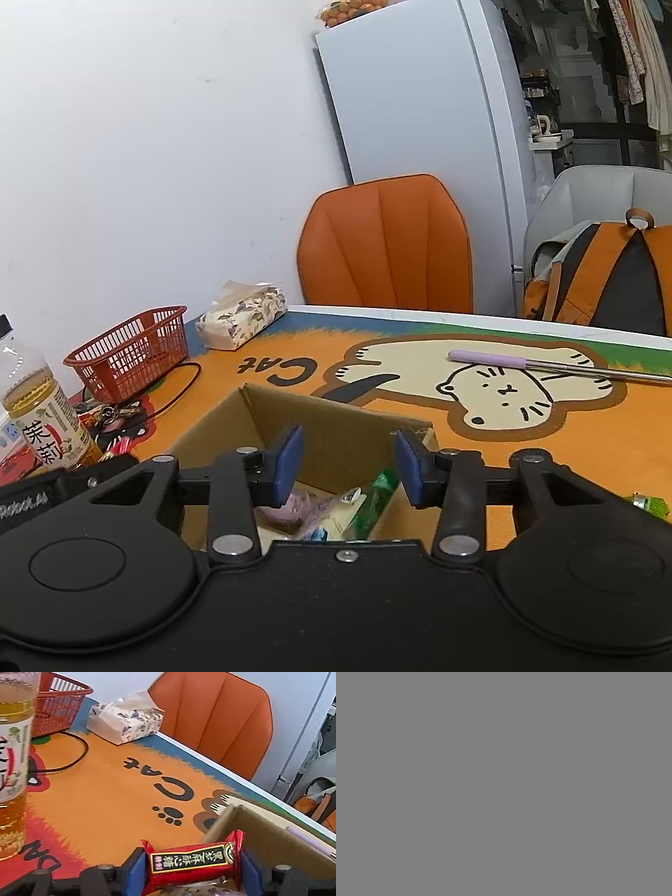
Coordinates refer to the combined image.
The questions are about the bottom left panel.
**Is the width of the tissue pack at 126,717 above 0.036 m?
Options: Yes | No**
Yes

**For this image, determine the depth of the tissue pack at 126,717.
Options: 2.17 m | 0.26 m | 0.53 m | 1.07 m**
0.53 m

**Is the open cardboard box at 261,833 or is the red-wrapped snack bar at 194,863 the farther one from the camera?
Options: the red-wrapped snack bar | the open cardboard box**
the open cardboard box

